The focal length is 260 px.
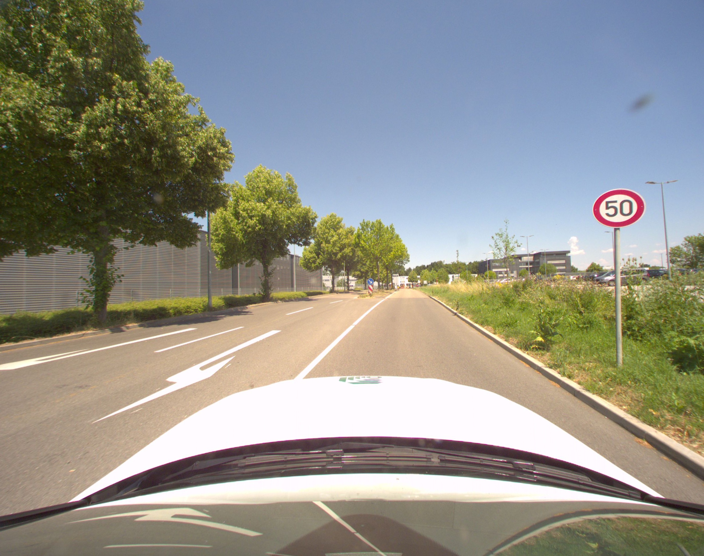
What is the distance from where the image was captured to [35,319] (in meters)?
10.0

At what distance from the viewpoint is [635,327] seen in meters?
5.69

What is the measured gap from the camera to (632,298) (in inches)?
277

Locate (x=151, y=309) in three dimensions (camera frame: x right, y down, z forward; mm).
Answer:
(-10775, 1704, 13813)

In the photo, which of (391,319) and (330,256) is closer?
(391,319)

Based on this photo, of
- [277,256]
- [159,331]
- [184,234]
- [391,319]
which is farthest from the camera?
[277,256]

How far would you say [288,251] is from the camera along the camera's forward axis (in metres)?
21.0

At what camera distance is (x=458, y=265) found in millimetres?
30754

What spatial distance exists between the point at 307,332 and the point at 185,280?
24.3m

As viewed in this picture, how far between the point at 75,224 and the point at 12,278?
15.6 meters

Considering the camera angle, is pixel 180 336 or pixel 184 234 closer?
pixel 180 336

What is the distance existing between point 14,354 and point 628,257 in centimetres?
1501

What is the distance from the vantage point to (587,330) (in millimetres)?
5392

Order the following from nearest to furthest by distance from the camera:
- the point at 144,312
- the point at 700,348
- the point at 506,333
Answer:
the point at 700,348
the point at 506,333
the point at 144,312

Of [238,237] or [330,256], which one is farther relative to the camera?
[330,256]

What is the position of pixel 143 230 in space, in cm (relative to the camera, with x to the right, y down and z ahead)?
(-854, -182, 1056)

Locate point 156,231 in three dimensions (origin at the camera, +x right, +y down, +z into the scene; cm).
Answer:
(-778, -170, 1020)

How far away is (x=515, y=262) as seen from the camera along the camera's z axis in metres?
15.5

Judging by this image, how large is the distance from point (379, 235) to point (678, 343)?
26823 mm

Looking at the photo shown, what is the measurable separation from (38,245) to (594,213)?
1558 cm

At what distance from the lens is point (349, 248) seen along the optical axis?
108ft

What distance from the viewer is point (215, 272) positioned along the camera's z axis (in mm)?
29770

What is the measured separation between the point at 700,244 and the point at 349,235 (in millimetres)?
68739
